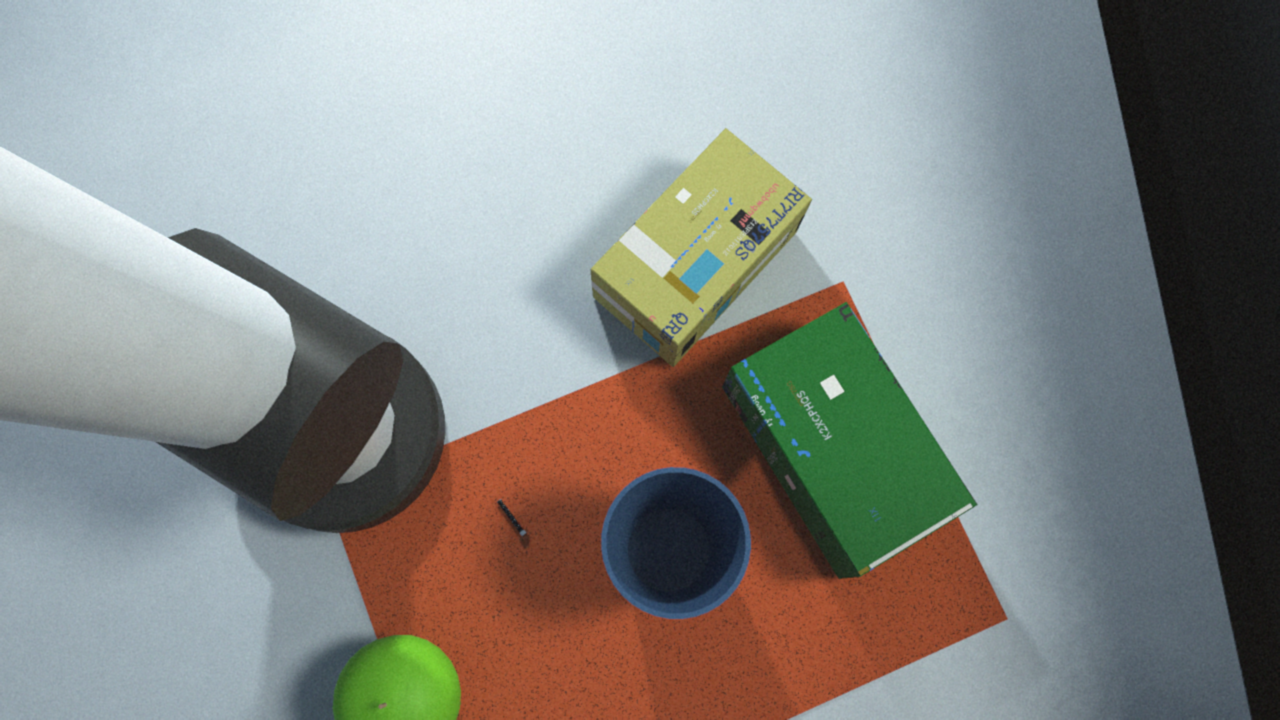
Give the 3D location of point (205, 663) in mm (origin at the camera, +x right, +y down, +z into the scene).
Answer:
(-286, 200, 681)

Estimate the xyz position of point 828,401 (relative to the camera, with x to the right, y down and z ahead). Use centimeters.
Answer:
(12.0, 2.6, 65.9)

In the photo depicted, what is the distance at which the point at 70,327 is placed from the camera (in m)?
0.31

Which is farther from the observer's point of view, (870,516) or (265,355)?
(870,516)

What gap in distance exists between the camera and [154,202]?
29.60 inches

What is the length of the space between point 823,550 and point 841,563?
3.2 cm

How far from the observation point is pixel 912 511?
64.4 cm

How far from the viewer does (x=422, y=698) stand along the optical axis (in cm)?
61.4

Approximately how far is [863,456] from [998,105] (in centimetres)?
31.2

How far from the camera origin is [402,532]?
701 millimetres

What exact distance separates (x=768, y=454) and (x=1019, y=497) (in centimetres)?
17.9

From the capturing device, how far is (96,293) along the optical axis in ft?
1.04

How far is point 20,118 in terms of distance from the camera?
0.77m

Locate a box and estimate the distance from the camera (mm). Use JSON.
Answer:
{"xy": [698, 246], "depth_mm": 680}

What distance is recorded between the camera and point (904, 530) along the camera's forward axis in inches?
25.26

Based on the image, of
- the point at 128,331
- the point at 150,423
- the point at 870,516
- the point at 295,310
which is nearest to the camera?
the point at 128,331

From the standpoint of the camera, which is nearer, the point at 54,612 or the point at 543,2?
the point at 54,612

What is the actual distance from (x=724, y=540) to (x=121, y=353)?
40.1 cm
